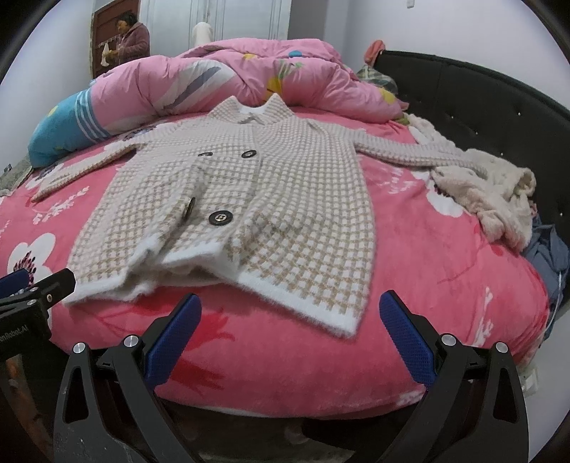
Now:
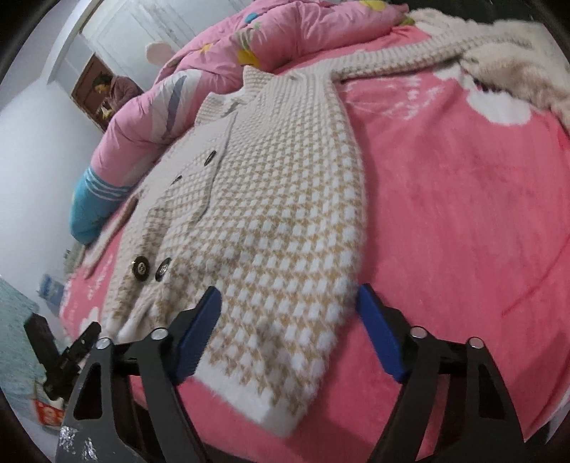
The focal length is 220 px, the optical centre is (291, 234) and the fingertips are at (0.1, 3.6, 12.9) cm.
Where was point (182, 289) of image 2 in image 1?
[255, 236]
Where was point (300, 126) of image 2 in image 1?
[330, 169]
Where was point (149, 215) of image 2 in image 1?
[192, 170]
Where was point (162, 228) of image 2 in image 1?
[203, 186]
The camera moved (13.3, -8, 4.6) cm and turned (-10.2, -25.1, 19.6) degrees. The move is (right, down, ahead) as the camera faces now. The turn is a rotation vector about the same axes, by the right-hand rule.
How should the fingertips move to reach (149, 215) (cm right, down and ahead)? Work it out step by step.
Match in image 1: (192, 170)
Lens distortion: too large to triangulate
Estimated depth ≈ 21.2 cm
Right of the camera ≈ -16.2 cm
Down from the camera ≈ -2.2 cm
From the fingertips = (right, down, depth) - fingertips = (-16.2, -2.2, 21.2) - (0.1, 3.6, 12.9) = (-16.3, -5.8, 8.3) cm
Is that point where the fingertips would close? no
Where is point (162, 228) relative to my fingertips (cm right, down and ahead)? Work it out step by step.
Match in image 1: (203, 186)
Lens distortion: too large to triangulate
Estimated depth ≈ 20.2 cm
Right of the camera ≈ -13.5 cm
Down from the camera ≈ -0.6 cm
From the fingertips = (right, down, depth) - fingertips = (-13.5, -0.6, 20.2) - (0.1, 3.6, 12.9) = (-13.6, -4.2, 7.3) cm
Is that point where the fingertips would close? no
